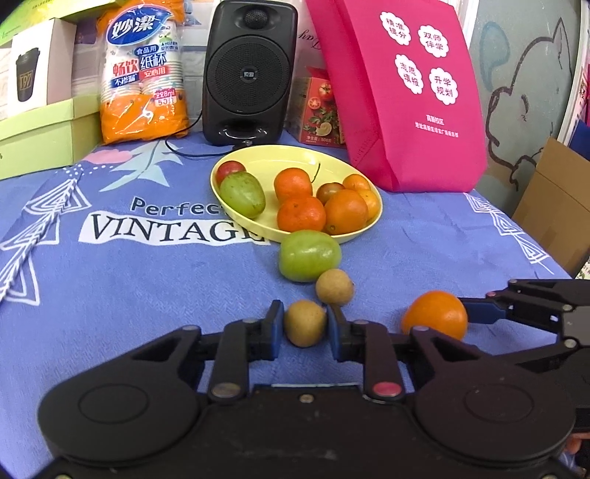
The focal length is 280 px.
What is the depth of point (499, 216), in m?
0.38
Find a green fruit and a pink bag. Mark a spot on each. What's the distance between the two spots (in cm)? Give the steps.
Green fruit: pixel (309, 255), depth ≈ 18.2 cm
Pink bag: pixel (409, 92), depth ≈ 34.5 cm
Gap across the image ≈ 27.9 cm
Depth gap = 34.5 − 18.2 = 16.3 cm
Distance = √(gap across the image² + depth gap²) = √(27.9² + 16.3²) = 32.3 cm
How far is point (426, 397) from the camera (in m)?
0.05
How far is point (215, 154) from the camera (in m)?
0.34
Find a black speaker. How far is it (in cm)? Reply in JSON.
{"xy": [250, 70], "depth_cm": 31.8}
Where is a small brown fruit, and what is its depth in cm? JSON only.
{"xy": [305, 321], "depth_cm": 14.1}
